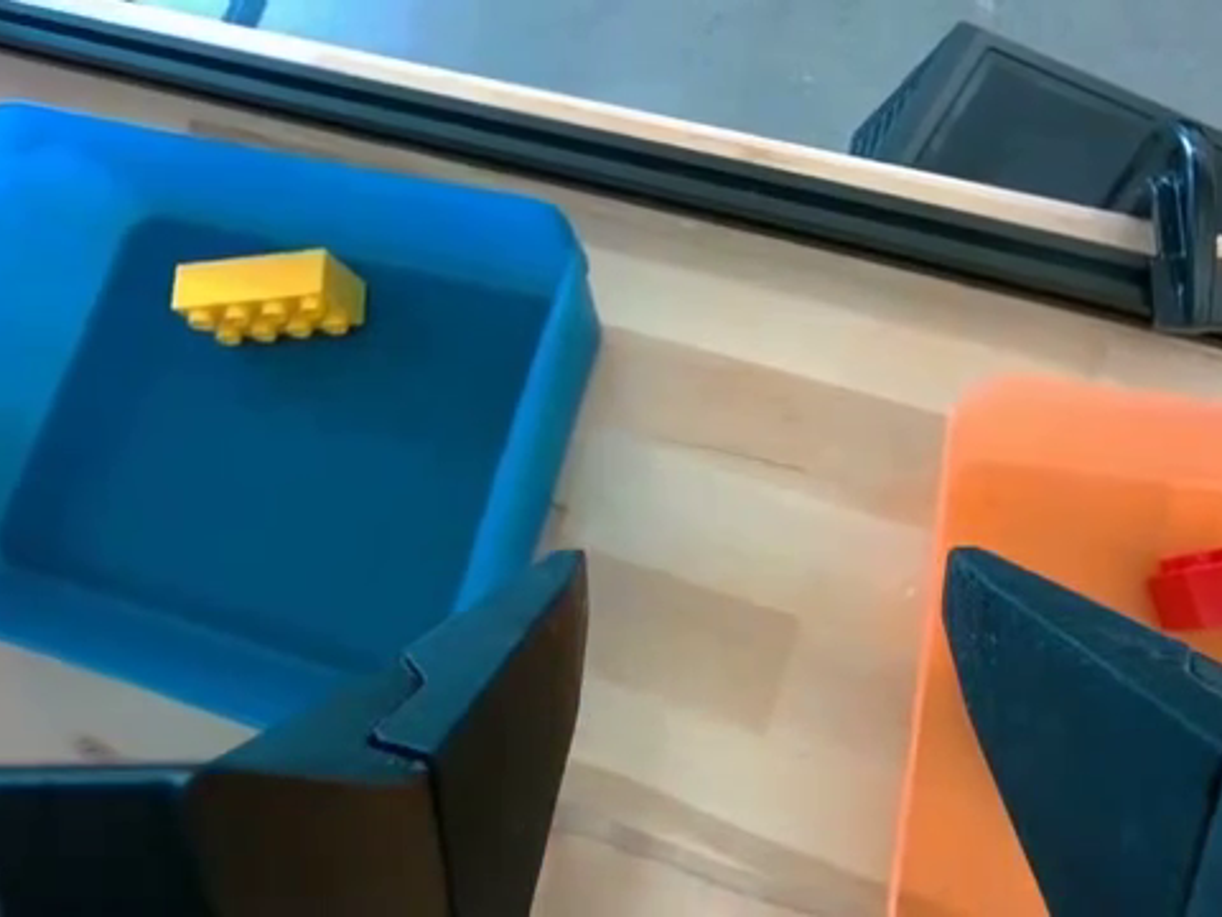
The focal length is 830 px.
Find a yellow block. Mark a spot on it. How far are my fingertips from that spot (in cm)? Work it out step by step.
Where the fingertips would meet: pixel (789, 599), depth ≈ 10.9 cm
Yellow block: pixel (268, 291), depth ≈ 32.1 cm
Forward = object depth − fingertip depth = 32.1 − 10.9 = 21.2 cm
Right of the fingertips ≈ -18.2 cm
Down from the fingertips ≈ -8.3 cm
Total distance = √(forward² + right² + down²) = √(21.2² + (-18.2)² + (-8.3)²) = 29.1 cm
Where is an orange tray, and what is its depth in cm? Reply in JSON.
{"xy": [1172, 485], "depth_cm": 28.9}
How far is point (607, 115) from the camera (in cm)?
35.3
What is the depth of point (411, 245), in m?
0.34
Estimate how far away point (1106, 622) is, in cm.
8.2
